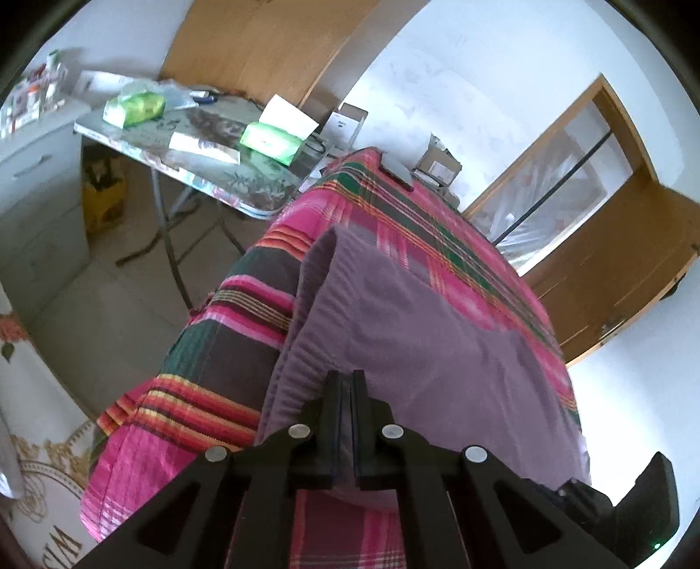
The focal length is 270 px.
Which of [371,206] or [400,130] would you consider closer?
[371,206]

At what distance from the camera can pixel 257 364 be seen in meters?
0.132

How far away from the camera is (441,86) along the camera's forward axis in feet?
3.249

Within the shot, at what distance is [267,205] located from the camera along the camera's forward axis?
0.418 m

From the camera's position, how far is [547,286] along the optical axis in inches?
58.71

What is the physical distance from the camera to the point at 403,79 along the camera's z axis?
1017 mm

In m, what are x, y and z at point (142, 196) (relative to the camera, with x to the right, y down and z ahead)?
(-0.946, -0.513, 0.896)

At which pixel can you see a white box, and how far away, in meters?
[348,127], 1.168 meters

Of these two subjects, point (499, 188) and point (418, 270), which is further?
point (499, 188)

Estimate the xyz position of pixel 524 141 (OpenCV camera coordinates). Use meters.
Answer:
(0.993, -0.927, 1.036)

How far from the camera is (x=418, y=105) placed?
1.101 metres

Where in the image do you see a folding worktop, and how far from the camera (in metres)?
(245, 188), 0.409 metres

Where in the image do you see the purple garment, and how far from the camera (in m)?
(416, 342), 0.168 m

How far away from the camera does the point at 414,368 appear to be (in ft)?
0.511

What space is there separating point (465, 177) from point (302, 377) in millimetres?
1579

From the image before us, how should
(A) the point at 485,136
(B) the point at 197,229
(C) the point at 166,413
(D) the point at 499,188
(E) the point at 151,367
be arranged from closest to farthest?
(C) the point at 166,413 → (E) the point at 151,367 → (B) the point at 197,229 → (A) the point at 485,136 → (D) the point at 499,188

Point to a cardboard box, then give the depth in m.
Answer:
(438,160), 1.180 m

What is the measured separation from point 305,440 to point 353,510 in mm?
78

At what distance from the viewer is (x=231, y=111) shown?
22.32 inches

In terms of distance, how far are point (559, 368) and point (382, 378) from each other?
2.073ft

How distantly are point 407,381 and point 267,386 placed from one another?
7.9 cm
